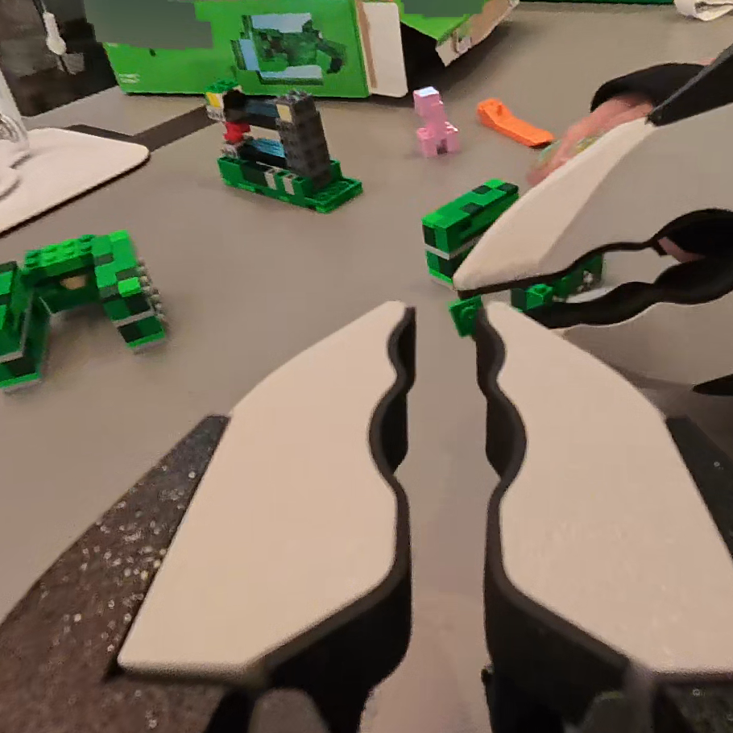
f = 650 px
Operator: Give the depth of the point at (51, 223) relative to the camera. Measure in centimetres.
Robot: Estimated at 43.2 cm.
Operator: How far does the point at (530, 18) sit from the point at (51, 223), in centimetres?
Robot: Estimated: 49.8 cm.
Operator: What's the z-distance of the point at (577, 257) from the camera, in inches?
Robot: Maybe 5.5 in.
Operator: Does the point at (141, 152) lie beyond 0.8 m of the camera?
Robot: no
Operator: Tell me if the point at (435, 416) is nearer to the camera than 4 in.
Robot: no
